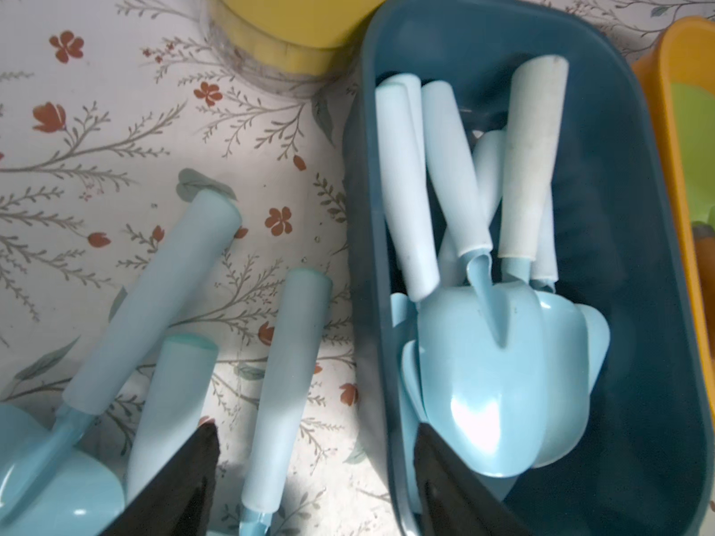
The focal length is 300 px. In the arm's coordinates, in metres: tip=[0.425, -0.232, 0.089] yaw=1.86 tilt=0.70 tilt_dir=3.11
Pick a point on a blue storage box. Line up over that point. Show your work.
Blue storage box: at (631, 483)
Going straight down, the gripper lands at: (287, 401)
Error right in the image ~ 0.168 m
Error up in the image ~ -0.041 m
Image right, in the arm's axes = (cos(yaw), sin(yaw)) = (cos(1.86), sin(1.86)) = (-0.285, 0.958)
Image up, in the arm's axes = (-sin(yaw), cos(yaw)) = (-0.958, -0.285)
Move = error right * image right + error up * image up = 0.168 * (-0.285, 0.958) + (-0.041) * (-0.958, -0.285) = (-0.009, 0.173) m
New position = tip + move = (0.425, -0.232) + (-0.009, 0.173) = (0.416, -0.059) m
Distance to move = sqrt((-0.009)**2 + 0.173**2) = 0.173 m
Already lined up (within 0.02 m)? 0.173 >= 0.02, so no
